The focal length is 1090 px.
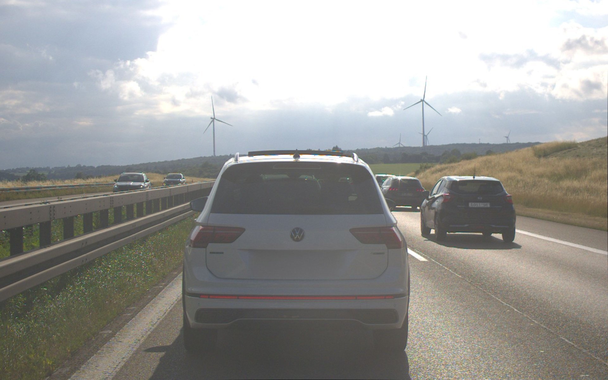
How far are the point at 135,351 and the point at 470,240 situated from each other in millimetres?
16277

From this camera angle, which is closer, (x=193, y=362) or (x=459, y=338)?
(x=193, y=362)

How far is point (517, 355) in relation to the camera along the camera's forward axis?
29.6 feet

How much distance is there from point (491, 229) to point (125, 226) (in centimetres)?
970

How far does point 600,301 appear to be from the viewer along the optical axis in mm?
12963

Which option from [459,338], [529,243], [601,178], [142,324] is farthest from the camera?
[601,178]

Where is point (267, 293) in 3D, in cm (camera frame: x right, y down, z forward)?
(-25, 78, 789)

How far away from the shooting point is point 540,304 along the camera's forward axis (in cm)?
1259

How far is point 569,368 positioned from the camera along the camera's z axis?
8405 mm

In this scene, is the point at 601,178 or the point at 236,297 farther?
the point at 601,178

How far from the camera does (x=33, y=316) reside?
32.1ft

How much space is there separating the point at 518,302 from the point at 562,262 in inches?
252

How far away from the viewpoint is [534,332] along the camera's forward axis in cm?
1026

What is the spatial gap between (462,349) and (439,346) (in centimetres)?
25

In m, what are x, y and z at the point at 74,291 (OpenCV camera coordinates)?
(-2.39, 1.10, 11.40)

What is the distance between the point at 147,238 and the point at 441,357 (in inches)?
357

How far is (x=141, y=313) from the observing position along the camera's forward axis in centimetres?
1157

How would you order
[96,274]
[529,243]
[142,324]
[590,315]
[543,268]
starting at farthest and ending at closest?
[529,243] → [543,268] → [96,274] → [590,315] → [142,324]

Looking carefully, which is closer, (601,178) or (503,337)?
(503,337)

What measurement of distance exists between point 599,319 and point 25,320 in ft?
19.0

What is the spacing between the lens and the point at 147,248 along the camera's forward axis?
16255 millimetres

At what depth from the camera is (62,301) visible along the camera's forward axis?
10857 millimetres

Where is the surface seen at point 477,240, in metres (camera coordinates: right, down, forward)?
(3.97, 1.22, 24.54)
